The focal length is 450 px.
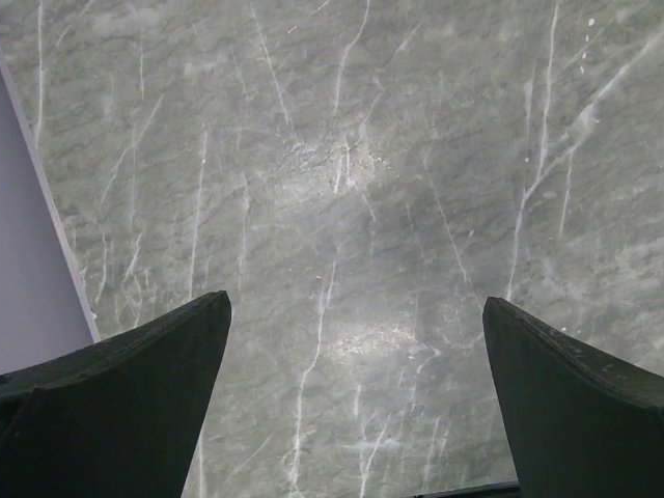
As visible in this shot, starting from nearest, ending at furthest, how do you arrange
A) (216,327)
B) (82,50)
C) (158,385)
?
(158,385), (216,327), (82,50)

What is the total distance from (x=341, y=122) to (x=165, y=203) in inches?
5.69

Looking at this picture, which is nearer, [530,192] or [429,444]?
[530,192]

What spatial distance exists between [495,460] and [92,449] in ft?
1.094

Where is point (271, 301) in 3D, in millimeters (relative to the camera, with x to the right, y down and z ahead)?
(-45, 40, 345)

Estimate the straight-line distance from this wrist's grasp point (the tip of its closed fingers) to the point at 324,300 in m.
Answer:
0.190

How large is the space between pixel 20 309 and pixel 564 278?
1.316ft

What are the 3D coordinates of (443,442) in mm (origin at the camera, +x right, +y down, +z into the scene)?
(88, 152, 342)

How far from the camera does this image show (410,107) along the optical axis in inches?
11.95

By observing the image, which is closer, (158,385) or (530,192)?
(158,385)

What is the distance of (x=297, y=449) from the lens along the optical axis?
364 millimetres

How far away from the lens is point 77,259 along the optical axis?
14.38 inches

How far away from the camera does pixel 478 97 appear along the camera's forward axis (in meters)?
0.295

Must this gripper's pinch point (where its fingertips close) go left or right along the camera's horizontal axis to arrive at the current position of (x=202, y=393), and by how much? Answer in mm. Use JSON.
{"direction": "left", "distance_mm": 45}

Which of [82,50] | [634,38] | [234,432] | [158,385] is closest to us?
[158,385]

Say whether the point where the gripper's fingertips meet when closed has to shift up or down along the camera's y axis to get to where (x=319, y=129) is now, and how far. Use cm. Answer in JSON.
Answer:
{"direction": "up", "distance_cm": 10.2}

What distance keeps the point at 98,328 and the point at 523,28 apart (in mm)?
386

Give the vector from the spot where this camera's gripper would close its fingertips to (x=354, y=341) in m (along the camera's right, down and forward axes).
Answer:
(0.010, 0.052, 0.190)

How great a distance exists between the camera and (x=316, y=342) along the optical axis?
345 mm

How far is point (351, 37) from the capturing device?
30.2 cm

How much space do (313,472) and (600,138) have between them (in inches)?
13.09

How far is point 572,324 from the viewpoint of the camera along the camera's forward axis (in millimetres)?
310

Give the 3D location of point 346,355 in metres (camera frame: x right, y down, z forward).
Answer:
(0.012, 0.081, 0.342)

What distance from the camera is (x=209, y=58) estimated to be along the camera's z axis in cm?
32.1

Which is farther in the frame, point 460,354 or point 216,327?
point 460,354

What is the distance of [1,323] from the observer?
0.338m

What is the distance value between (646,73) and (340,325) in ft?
0.893
